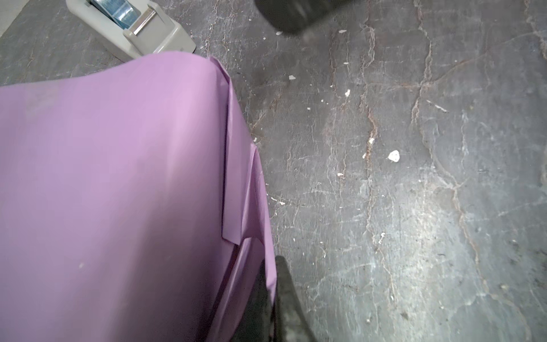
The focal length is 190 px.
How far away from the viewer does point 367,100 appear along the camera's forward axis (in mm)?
144

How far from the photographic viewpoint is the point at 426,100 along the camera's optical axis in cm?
13.5

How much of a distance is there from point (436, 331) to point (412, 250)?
37 millimetres

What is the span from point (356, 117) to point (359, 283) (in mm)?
102

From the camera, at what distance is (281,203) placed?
13.4 centimetres

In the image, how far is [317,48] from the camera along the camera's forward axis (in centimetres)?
16.7

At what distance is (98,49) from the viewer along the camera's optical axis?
23.2 cm

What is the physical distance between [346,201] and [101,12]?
25.9 cm

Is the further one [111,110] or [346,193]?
[346,193]

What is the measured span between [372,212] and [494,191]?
6.8 centimetres

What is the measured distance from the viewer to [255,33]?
186mm

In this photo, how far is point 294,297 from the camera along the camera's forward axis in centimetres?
7.2

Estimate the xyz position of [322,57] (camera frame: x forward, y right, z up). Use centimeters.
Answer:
(16.2, 4.2, 8.3)

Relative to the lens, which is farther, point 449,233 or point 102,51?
point 102,51

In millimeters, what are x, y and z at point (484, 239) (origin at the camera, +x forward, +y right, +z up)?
(107, 117, -40)

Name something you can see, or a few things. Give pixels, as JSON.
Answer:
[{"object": "paper", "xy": [118, 177]}]

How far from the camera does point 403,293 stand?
106 millimetres

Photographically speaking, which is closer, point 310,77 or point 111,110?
point 111,110
